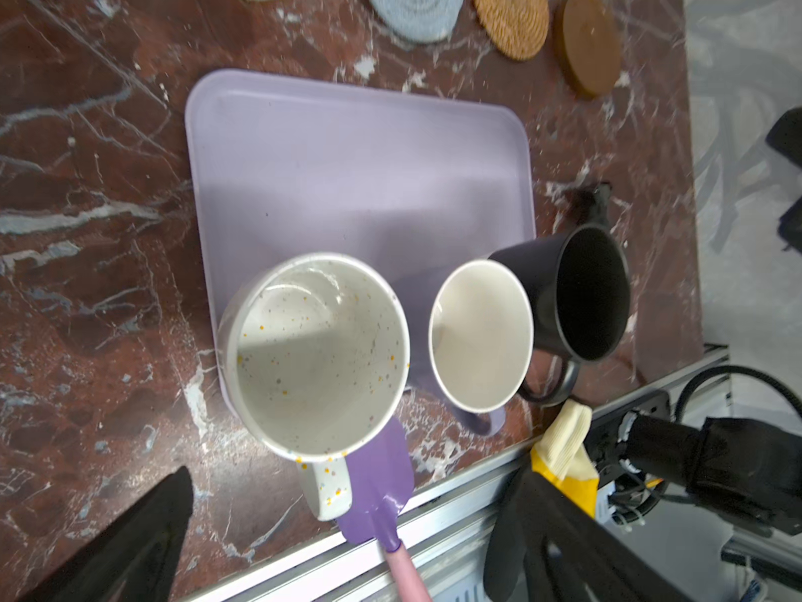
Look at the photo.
From the fingertips, how far forward (along the gripper axis) is the speckled white mug at 313,329? Reply in plain English. The along-axis distance from the fingertips to the speckled white mug at 313,329 works out to 5.9 inches.
The speckled white mug at 313,329, left of the hand or right of it? Reply in plain English. Aligning the TCP with the speckled white mug at 313,329 requires a shift to the left.
